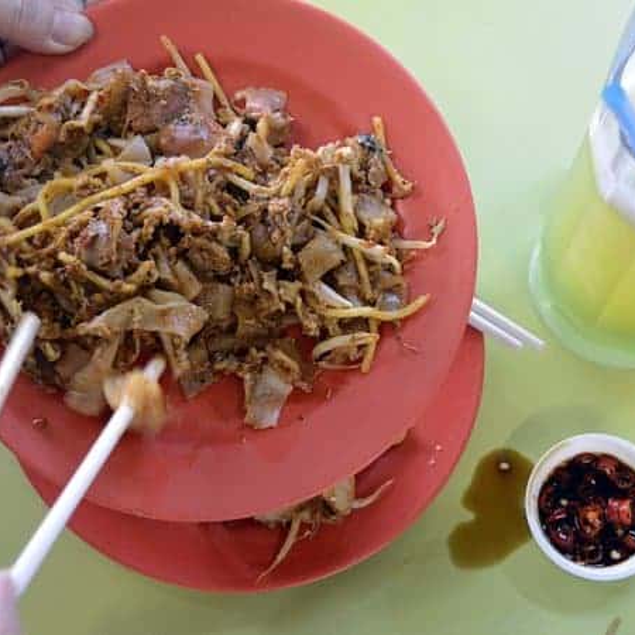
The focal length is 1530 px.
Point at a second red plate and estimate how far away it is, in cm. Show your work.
Pixel: (330, 541)
Edge pixels: (127, 566), (466, 443)
Size in pixels = √((466 − 127)² + (566 − 443)²) = 361 px
True size ≈ 16.3 cm
Depth = focal length × true size ÷ size in pixels = 1530 × 16.3 ÷ 361 = 69.1 cm
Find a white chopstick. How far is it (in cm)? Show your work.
Pixel: (76, 490)
Edge pixels: (17, 594), (158, 357)
Size in pixels = √((158 − 17)² + (594 − 357)²) = 276 px
True size ≈ 10.6 cm
Depth = focal length × true size ÷ size in pixels = 1530 × 10.6 ÷ 276 = 58.8 cm
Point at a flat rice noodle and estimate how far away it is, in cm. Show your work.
Pixel: (150, 318)
Edge pixels: (79, 326), (208, 315)
Size in pixels = √((208 − 79)² + (326 − 315)²) = 129 px
True size ≈ 5.5 cm
Depth = focal length × true size ÷ size in pixels = 1530 × 5.5 ÷ 129 = 65.2 cm
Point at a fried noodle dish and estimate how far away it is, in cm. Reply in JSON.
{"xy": [179, 233], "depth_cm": 66.7}
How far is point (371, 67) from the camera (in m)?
0.691
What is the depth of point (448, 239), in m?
0.673
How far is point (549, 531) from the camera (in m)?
0.694
